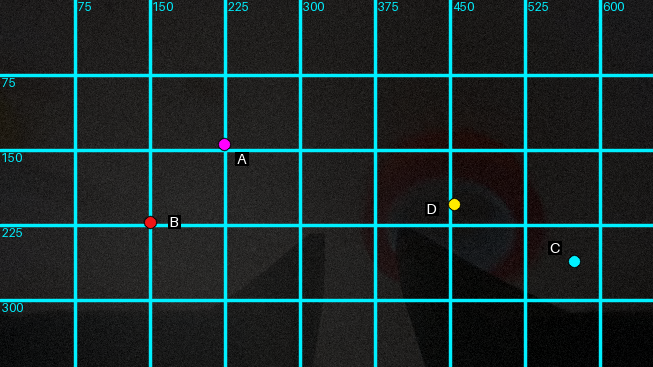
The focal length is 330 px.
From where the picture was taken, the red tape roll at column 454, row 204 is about 13 cm away.
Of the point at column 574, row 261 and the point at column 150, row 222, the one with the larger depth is the point at column 150, row 222.
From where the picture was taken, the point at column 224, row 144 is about 15 cm away.
